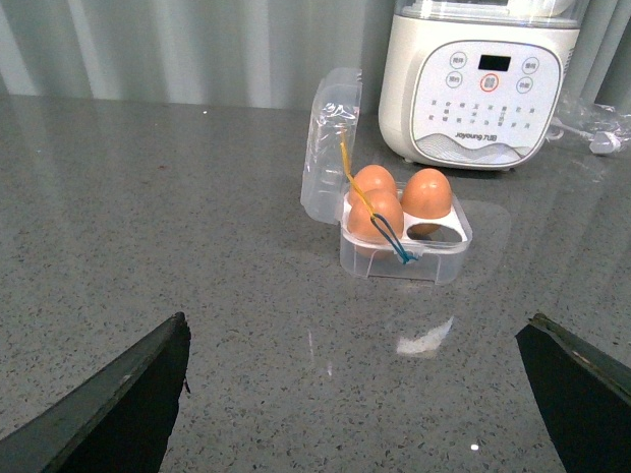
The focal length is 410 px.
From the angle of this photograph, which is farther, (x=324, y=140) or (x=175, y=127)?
(x=175, y=127)

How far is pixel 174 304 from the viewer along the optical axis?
0.283 meters

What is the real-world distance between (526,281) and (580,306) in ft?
0.135

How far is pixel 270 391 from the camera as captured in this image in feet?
0.740

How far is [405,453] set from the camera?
19.8cm

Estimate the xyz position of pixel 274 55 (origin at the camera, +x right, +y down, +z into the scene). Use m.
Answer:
(-0.070, -0.308, 0.693)

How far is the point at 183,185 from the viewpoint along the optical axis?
1.460 ft

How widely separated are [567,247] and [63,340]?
41.3cm

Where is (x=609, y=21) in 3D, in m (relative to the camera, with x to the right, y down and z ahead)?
(0.447, -0.327, 0.616)

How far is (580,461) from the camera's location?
8.1 cm

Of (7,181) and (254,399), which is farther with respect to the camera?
(7,181)

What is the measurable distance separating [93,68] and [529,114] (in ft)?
2.304

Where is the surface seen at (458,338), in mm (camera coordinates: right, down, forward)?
(95, 67, 266)

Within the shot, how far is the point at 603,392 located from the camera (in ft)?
0.245

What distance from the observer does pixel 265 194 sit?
43.5 cm

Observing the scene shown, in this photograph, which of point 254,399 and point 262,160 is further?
point 262,160

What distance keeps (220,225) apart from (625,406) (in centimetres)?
34.1

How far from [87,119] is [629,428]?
740mm

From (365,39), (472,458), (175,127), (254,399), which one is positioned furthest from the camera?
(365,39)

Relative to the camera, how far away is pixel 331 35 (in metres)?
0.672

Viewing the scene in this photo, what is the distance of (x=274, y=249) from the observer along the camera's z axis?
1.132 ft

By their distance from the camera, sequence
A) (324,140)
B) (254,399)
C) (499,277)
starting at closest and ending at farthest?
(254,399) < (324,140) < (499,277)

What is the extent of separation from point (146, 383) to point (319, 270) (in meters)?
0.248
